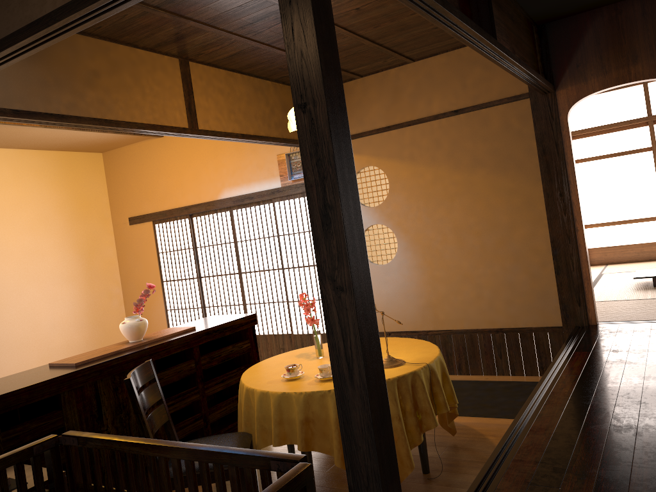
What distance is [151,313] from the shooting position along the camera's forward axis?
762 centimetres

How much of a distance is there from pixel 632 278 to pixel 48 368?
6391mm

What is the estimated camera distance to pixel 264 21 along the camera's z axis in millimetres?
3917

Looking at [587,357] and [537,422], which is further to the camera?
[587,357]

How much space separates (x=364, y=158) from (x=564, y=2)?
7.49ft

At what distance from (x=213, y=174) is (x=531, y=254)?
3781mm

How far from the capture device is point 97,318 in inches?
296

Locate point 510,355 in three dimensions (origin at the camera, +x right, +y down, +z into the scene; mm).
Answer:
(1665, 1144, 5170)

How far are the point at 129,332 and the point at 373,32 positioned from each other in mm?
2890

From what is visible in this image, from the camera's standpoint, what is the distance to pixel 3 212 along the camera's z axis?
6.64 meters

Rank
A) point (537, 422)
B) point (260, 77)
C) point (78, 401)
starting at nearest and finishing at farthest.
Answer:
point (537, 422) < point (78, 401) < point (260, 77)

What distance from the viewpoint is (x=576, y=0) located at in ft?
14.3

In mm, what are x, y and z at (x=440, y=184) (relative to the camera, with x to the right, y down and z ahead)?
(1069, -432, 5401)

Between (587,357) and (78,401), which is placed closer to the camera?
(78,401)

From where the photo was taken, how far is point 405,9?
408 centimetres

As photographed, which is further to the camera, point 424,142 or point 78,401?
point 424,142

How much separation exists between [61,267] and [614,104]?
11.1m

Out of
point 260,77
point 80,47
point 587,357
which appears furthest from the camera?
point 260,77

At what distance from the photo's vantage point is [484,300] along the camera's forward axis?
5264 millimetres

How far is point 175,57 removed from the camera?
4347 millimetres

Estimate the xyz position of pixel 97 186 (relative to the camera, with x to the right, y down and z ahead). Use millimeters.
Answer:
(-3156, -585, 7760)

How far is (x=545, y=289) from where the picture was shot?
4.98m

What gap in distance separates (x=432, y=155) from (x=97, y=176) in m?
4.78
